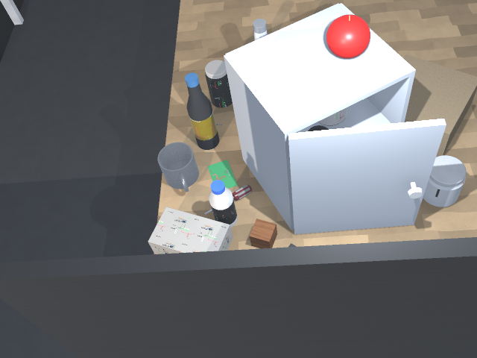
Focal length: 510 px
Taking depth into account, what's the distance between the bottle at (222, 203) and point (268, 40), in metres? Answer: 0.356
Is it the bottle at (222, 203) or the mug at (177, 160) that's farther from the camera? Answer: mug
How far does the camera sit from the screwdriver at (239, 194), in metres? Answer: 1.225
